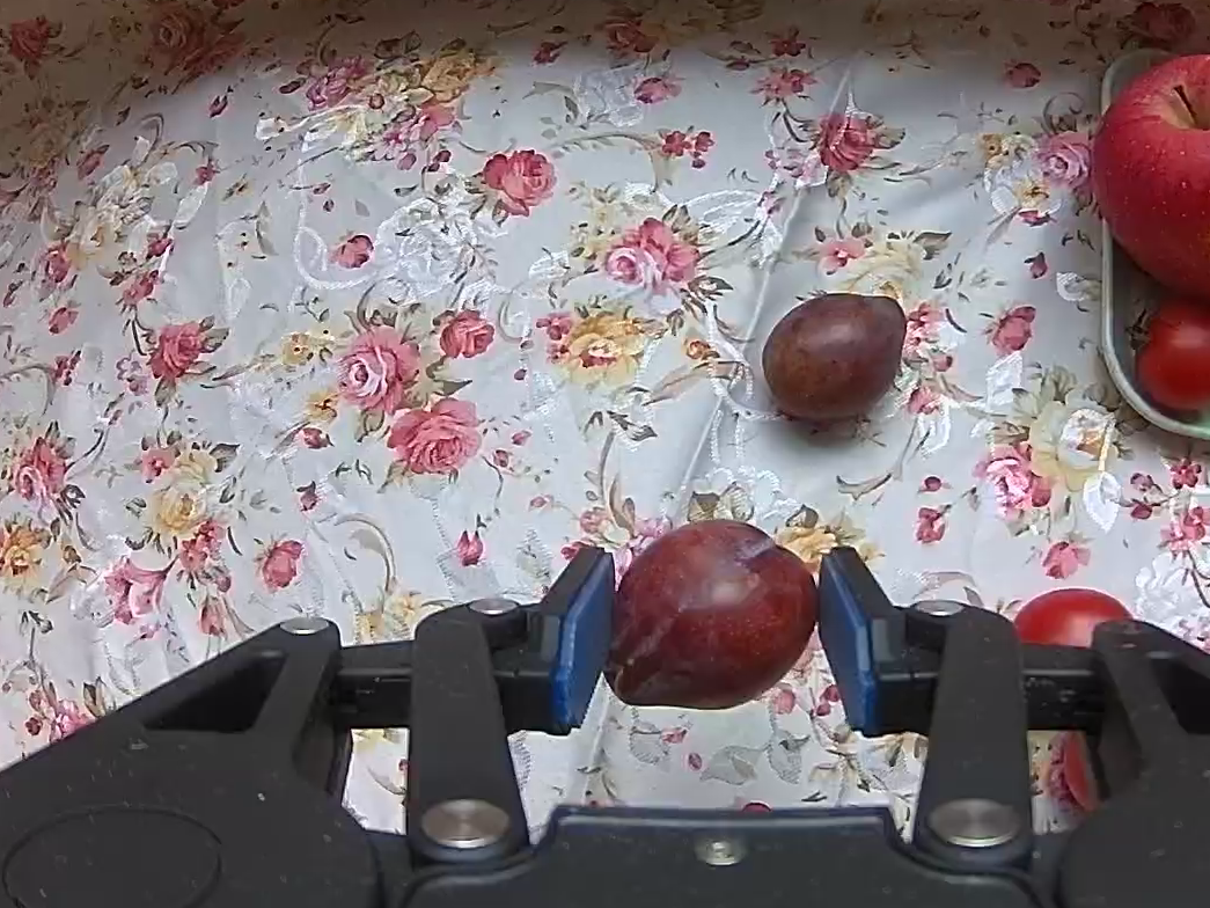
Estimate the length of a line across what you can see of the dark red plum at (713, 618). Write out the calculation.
Actual size ≈ 3.2 cm
Edges: (708, 709), (719, 520)
Size in the image = sqrt((719 - 708)^2 + (709 - 520)^2) = 189 px
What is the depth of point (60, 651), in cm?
22.3
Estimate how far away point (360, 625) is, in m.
0.230
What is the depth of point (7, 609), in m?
0.226
